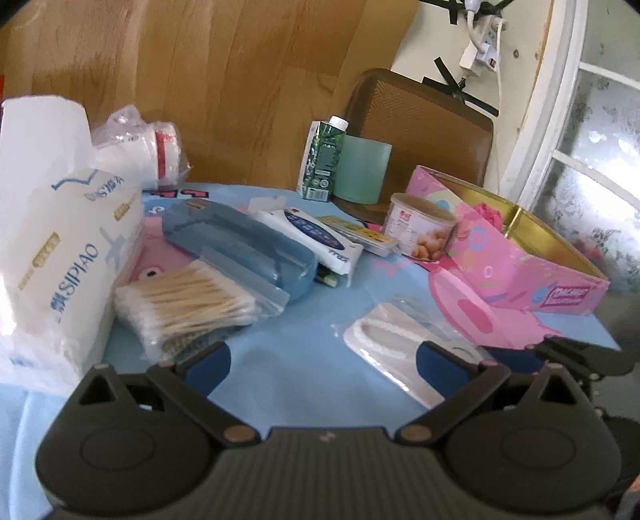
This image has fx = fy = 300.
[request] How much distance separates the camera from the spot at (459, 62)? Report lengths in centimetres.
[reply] 43.1cm or so.
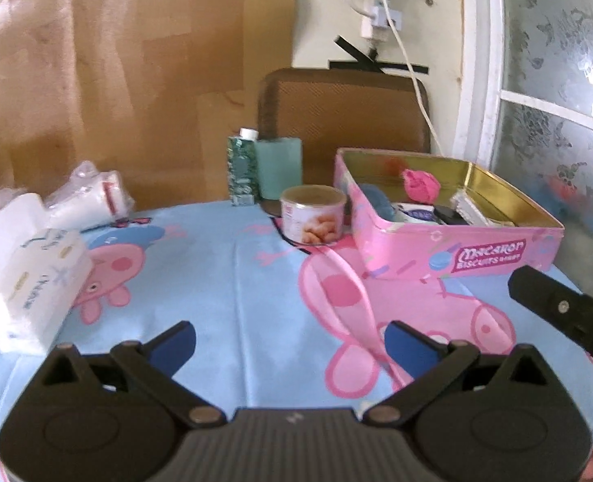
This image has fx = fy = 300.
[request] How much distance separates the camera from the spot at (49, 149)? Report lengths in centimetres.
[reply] 44.2cm or so.
